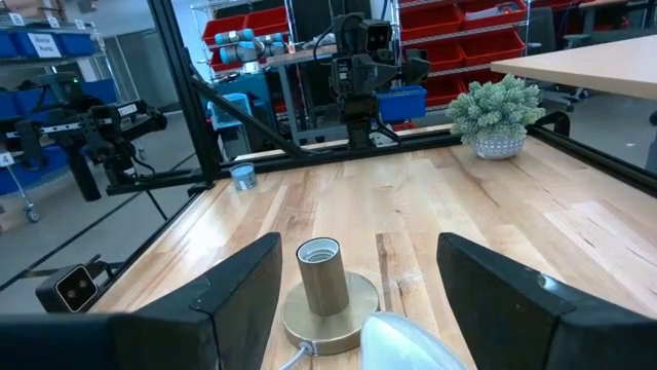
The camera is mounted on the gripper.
Depth aside, aligning with the brass socket barrel needs a move of 0.022 m to the left and 0.103 m down.
Along the gripper's pointing direction, the brass socket barrel lies ahead of the fingertips by 0.166 m.
